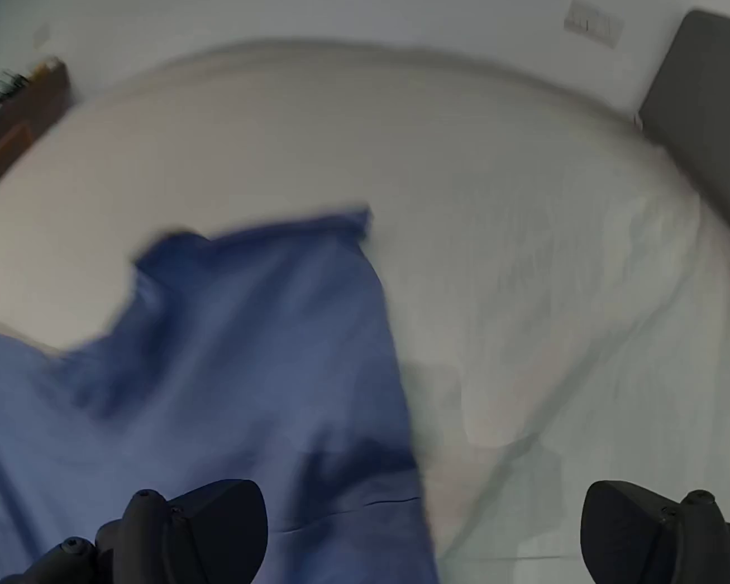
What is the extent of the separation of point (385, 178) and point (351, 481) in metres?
0.25

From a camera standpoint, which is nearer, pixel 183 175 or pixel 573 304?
pixel 573 304

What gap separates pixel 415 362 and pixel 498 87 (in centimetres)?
64.3

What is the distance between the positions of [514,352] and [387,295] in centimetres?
8.8

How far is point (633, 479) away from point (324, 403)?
0.630 feet

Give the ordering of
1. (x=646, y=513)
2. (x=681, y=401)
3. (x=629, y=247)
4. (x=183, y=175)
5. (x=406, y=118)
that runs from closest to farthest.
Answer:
(x=646, y=513) < (x=681, y=401) < (x=629, y=247) < (x=183, y=175) < (x=406, y=118)

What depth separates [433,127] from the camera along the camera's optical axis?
1.202 ft

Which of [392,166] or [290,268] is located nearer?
[290,268]

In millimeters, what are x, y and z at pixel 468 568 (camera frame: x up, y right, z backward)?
(-129, 43, -103)

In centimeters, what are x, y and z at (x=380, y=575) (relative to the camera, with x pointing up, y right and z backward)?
(-12.3, 0.0, -10.1)

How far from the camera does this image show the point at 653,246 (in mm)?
254

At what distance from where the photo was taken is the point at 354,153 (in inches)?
12.32

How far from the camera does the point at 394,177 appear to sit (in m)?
0.29

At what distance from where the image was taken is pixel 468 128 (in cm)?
37.4

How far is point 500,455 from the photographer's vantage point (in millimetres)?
138

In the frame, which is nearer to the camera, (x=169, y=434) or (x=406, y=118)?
(x=169, y=434)

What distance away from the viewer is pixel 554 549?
103 millimetres

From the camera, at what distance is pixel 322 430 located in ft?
0.47

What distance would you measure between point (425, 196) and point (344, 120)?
0.18m

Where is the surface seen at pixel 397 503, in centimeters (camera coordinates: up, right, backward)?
(-9.7, 1.2, -12.3)

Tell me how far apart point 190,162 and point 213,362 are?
27.2 cm

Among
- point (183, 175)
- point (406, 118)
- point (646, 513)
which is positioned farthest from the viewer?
point (406, 118)

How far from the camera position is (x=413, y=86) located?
1.559 feet
